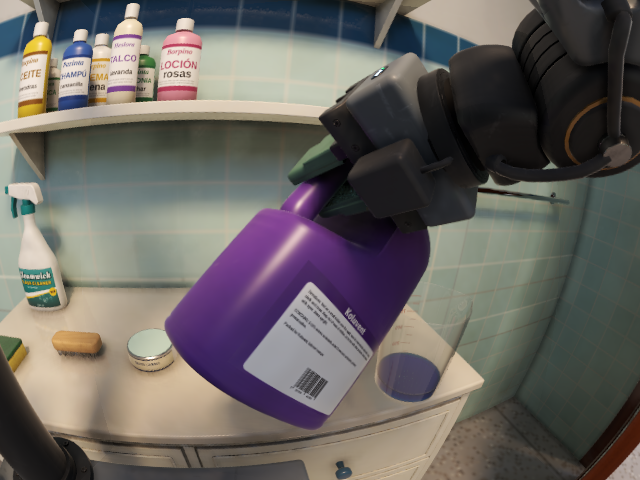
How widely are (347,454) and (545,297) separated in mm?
1210

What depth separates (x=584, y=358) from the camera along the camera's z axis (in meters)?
0.962

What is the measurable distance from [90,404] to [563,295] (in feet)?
5.601

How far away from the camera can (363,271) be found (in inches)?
8.11

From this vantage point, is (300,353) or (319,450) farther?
(319,450)

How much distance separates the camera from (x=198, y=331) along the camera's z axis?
15.7 cm

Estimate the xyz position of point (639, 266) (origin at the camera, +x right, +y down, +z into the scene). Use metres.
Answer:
(1.285, 0.107, 0.740)

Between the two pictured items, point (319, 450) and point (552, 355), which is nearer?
point (319, 450)

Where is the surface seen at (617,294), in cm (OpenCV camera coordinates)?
(125.8, 23.0, 83.8)

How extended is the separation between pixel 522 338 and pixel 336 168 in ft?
4.597

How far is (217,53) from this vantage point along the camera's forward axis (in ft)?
1.697

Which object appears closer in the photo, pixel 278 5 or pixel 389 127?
pixel 389 127

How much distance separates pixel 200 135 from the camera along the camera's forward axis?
0.564 metres

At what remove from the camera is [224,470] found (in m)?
0.203

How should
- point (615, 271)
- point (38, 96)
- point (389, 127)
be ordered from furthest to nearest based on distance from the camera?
point (615, 271)
point (38, 96)
point (389, 127)

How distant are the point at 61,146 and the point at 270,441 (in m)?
0.696

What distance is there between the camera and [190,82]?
0.408 m

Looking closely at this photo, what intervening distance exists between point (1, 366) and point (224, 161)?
21.54 inches

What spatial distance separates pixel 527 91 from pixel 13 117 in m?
0.877

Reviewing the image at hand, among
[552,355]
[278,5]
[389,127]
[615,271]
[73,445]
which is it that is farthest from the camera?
[552,355]

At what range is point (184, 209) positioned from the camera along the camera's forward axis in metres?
0.602

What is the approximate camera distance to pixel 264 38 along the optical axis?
0.532m

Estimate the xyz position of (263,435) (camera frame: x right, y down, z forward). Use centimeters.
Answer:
(-6.9, 24.0, 31.7)
